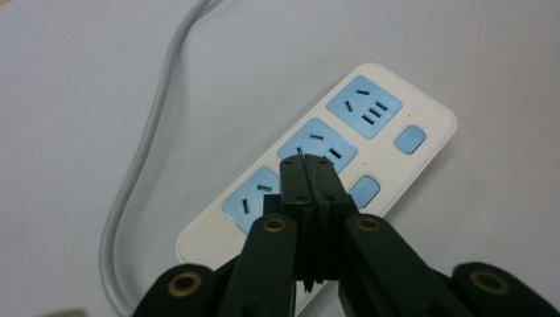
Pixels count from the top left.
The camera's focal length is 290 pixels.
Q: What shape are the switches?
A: Rectangular with rounded corners
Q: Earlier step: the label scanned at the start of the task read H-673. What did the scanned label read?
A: The scanned label read H-673.
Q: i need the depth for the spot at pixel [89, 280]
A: 173 mm
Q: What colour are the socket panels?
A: The socket panels are light blue.
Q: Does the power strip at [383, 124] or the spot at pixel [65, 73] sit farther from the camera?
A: The spot at pixel [65, 73]
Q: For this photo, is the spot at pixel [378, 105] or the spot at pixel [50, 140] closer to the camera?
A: The spot at pixel [378, 105]
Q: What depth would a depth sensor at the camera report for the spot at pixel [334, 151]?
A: 162 mm
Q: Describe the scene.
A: A multi-socket extension block lies diagonally on a plain pale surface, with its cable curving off to the left. Dark gripper fingers reach in from the bottom of the view and cover part of it.
